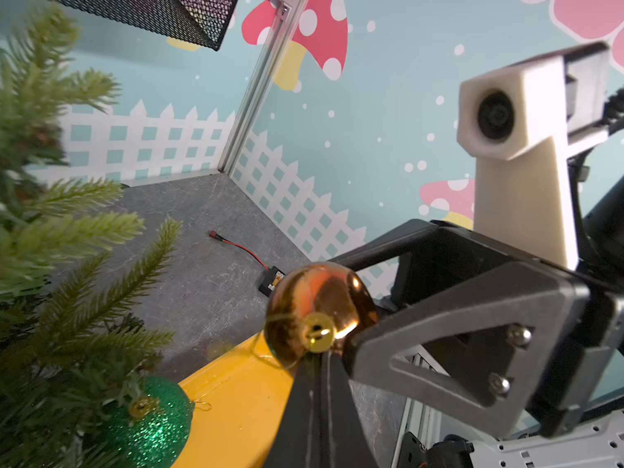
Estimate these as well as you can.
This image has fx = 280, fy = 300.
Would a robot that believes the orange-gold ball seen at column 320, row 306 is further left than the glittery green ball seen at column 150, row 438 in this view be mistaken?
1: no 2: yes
2

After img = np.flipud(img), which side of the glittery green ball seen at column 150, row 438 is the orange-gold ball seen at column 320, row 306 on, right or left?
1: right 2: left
1

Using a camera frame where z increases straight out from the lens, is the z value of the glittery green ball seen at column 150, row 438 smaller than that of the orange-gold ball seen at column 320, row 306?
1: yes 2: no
2

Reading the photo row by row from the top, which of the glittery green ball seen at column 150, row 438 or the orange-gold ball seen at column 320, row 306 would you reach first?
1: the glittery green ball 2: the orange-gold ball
2

